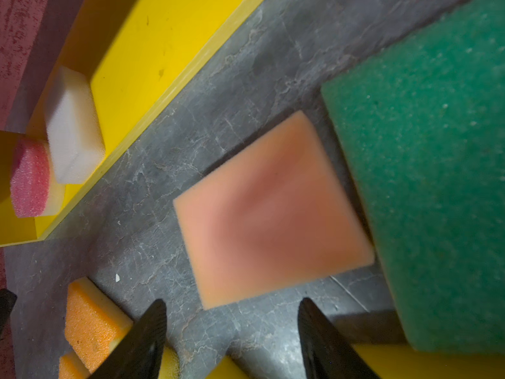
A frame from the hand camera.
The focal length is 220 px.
[INFO] fingertip aim correction toward the peach sponge at pixel x=272, y=211: Right by 24 mm; up by 28 mm.
[INFO] the peach sponge at pixel x=272, y=211 approach depth from fingertips: 31 mm.
